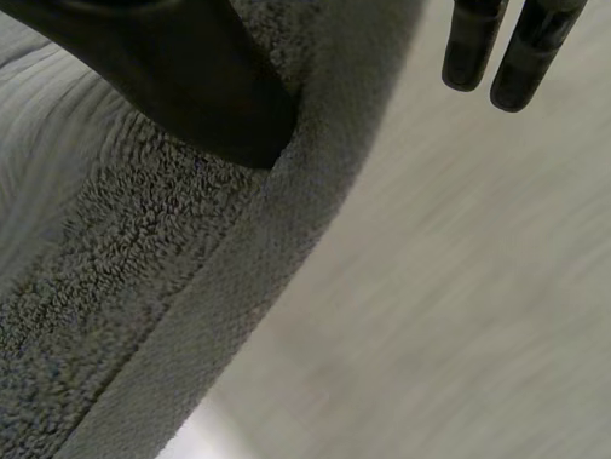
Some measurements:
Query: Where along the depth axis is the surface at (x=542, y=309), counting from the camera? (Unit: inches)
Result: 20.6 inches
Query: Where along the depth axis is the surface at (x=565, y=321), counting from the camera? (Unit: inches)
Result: 20.5 inches
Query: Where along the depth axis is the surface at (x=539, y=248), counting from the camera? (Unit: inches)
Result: 20.7 inches
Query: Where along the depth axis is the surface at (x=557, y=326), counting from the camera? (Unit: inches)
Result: 20.5 inches
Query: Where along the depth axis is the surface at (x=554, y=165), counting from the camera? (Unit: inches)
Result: 20.4 inches
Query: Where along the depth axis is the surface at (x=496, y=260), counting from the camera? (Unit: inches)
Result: 21.0 inches
